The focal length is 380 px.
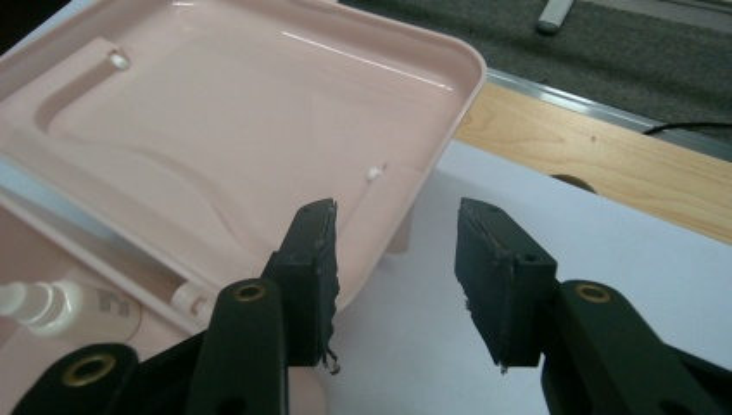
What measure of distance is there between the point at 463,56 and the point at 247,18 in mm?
136

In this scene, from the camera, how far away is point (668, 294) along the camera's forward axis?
0.22 meters

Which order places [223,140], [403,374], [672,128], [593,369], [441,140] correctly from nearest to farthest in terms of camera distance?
1. [593,369]
2. [441,140]
3. [223,140]
4. [403,374]
5. [672,128]

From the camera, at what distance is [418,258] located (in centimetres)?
24.1

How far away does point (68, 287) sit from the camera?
7.66 inches

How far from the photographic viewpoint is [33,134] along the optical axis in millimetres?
179

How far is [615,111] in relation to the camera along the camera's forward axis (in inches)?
40.27

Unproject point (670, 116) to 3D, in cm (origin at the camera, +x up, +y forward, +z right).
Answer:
(24.2, 100.0, 82.1)

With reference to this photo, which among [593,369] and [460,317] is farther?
[460,317]

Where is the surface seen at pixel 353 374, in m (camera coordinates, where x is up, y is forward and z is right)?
(-0.096, 0.215, -0.007)

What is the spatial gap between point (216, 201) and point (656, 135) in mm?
1168

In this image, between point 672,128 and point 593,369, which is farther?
point 672,128

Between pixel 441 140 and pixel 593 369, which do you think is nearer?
pixel 593 369

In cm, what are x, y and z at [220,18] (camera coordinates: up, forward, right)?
(11.8, 23.3, -9.1)

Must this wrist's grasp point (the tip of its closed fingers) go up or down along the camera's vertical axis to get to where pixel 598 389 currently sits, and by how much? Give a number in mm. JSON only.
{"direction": "down", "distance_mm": 20}

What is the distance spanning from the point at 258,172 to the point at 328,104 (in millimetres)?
51

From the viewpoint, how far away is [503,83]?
1.10 metres

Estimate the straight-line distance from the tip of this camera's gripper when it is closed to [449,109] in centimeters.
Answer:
9.3

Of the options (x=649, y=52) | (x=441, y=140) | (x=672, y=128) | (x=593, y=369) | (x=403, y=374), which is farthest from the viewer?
(x=649, y=52)

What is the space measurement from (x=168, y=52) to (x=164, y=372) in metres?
0.22

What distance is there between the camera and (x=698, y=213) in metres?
0.26

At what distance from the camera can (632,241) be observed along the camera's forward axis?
0.765 ft

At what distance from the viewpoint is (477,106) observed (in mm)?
315

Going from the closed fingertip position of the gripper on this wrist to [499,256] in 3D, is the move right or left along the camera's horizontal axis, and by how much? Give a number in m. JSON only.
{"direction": "right", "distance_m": 0.019}

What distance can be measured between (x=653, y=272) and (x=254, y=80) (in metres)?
0.26

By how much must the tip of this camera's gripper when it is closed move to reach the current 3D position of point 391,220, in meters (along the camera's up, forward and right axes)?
(0.001, 0.029, 0.001)

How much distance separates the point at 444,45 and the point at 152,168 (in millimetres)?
151
